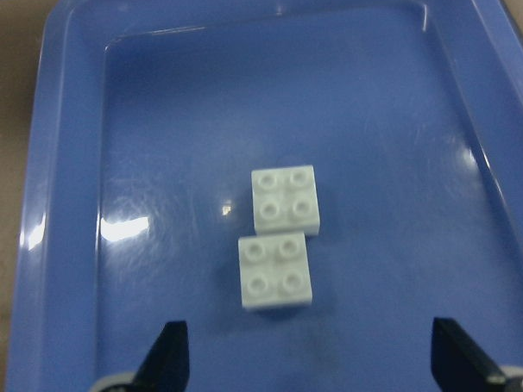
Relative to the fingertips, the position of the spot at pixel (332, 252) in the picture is higher.
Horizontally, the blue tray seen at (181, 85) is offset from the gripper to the left.
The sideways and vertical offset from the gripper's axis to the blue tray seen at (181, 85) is 0.073 meters to the left and 0.109 meters up.
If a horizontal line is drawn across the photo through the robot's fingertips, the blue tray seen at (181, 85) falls above it.
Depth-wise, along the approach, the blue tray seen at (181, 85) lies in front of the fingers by 0.105 meters.
